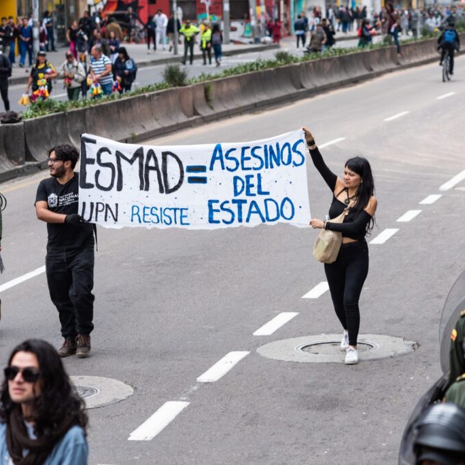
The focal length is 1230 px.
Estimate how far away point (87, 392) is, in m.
8.99
